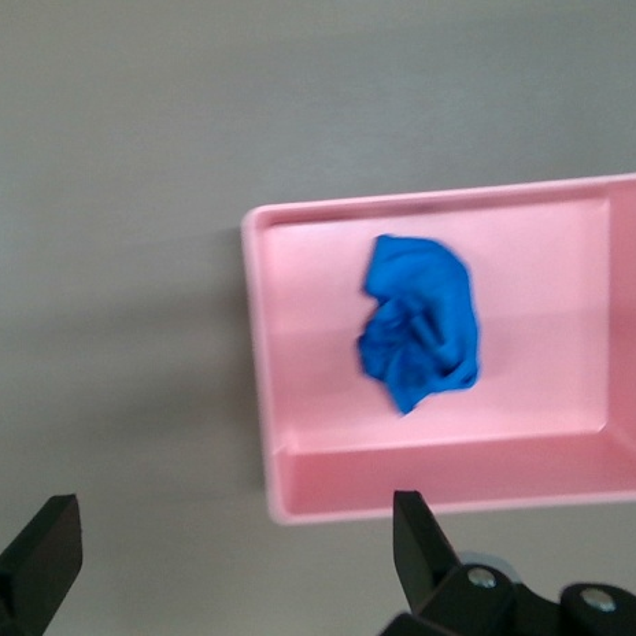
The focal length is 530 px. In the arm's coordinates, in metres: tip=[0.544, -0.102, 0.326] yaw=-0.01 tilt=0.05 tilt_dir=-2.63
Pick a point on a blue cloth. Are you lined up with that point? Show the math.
Blue cloth: pixel (420, 341)
Going straight down, the gripper lands at: (269, 344)
Gap right in the image ≈ 0.124 m
Gap up in the image ≈ -0.011 m
Image right, in the arm's axes = (cos(yaw), sin(yaw)) = (cos(-0.01), sin(-0.01)) = (1.000, -0.010)
Image up, in the arm's axes = (-sin(yaw), cos(yaw)) = (0.010, 1.000)
Move = gap right × image right + gap up × image up = 0.124 × (1.000, -0.010) + (-0.011) × (0.010, 1.000) = (0.124, -0.012) m
Goal = tip + move = (0.544, -0.102) + (0.124, -0.012) = (0.668, -0.114) m
Length of the move = √(0.124² + (-0.012)²) = 0.125 m
Lined up (within 0.02 m)? 0.125 ≥ 0.02, so no
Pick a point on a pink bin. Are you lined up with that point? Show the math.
Pink bin: pixel (580, 413)
Going straight down, the gripper lands at: (269, 344)
Gap right in the image ≈ 0.282 m
Gap up in the image ≈ -0.086 m
Image right, in the arm's axes = (cos(yaw), sin(yaw)) = (cos(-0.01), sin(-0.01)) = (1.000, -0.010)
Image up, in the arm's axes = (-sin(yaw), cos(yaw)) = (0.010, 1.000)
Move = gap right × image right + gap up × image up = 0.282 × (1.000, -0.010) + (-0.086) × (0.010, 1.000) = (0.281, -0.089) m
Goal = tip + move = (0.544, -0.102) + (0.281, -0.089) = (0.825, -0.191) m
Length of the move = √(0.281² + (-0.089)²) = 0.295 m
Lined up (within 0.02 m)? 0.295 ≥ 0.02, so no
